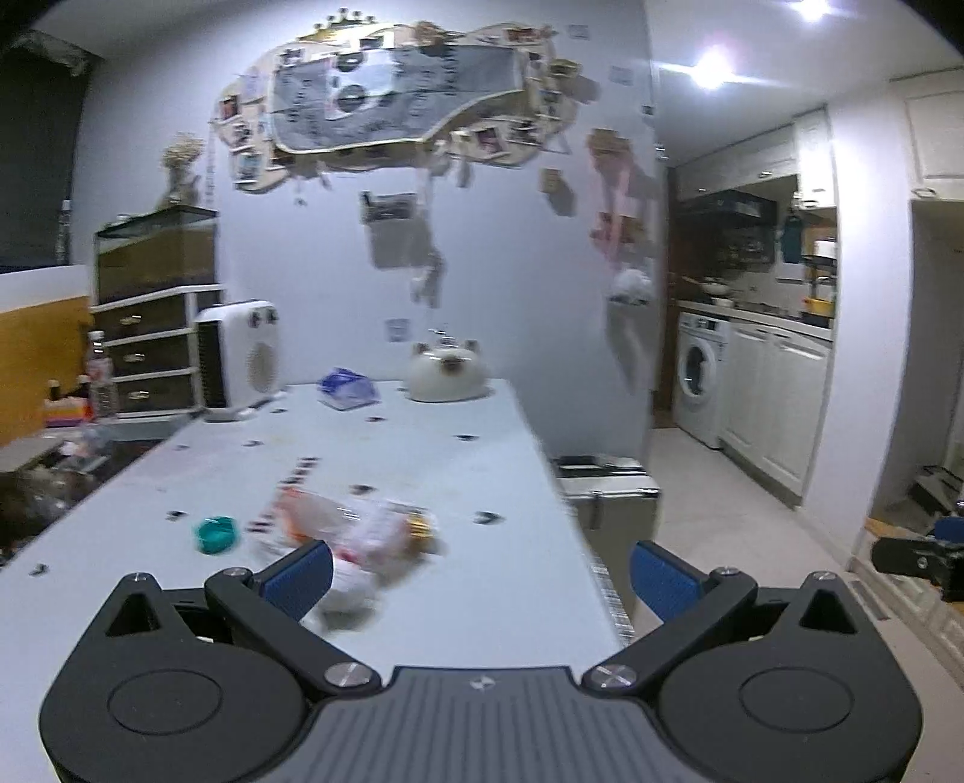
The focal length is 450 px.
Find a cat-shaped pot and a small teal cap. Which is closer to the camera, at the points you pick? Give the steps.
Cat-shaped pot: pixel (446, 377), depth: about 89.4 cm
Small teal cap: pixel (214, 533), depth: about 41.1 cm
Compare the depths: 41.1 < 89.4
Closer: small teal cap
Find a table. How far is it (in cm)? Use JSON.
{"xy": [470, 458], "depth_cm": 64.4}
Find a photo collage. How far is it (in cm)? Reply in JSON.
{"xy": [392, 103], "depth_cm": 84.5}
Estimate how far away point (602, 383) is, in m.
1.129
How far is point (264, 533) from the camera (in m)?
0.445
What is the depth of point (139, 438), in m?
0.799
